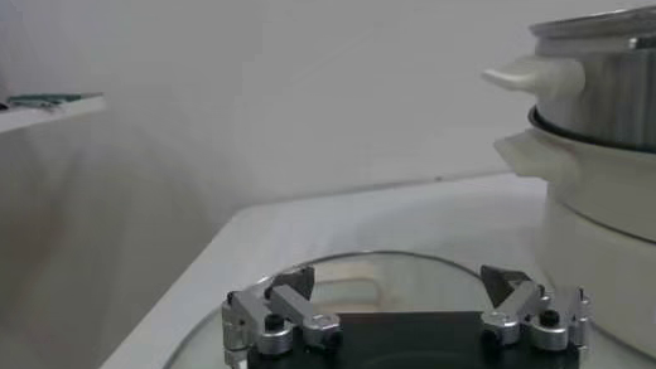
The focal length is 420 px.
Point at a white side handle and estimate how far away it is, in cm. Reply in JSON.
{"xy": [538, 159], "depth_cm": 28.8}
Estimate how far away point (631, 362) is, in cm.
27.5
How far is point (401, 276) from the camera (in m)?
0.416
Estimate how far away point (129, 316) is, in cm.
81.8
